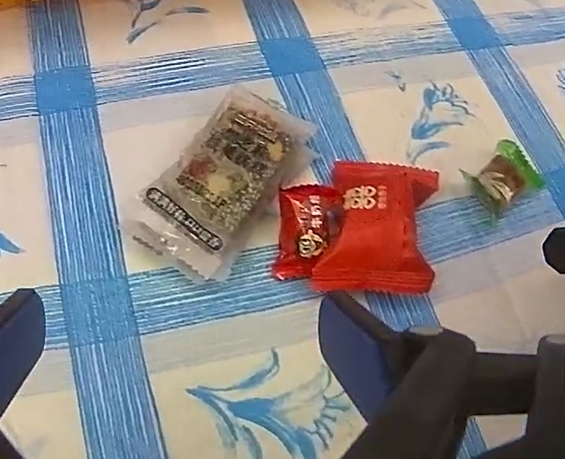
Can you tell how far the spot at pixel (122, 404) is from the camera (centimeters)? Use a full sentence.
The spot at pixel (122, 404) is at a depth of 21.7 centimeters.
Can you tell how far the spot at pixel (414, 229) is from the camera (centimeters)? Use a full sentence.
The spot at pixel (414, 229) is at a depth of 24.3 centimeters.
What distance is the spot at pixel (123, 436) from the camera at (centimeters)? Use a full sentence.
Relative to the camera, the spot at pixel (123, 436) sits at a depth of 21.1 centimeters.
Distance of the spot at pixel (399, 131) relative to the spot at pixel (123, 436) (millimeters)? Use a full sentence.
The real-world distance between the spot at pixel (123, 436) and the spot at pixel (399, 131) is approximately 186 millimeters.
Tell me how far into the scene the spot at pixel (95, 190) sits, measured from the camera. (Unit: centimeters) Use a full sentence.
From the viewpoint of this photo, the spot at pixel (95, 190) is 25.6 centimeters away.
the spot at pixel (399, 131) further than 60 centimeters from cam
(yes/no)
No
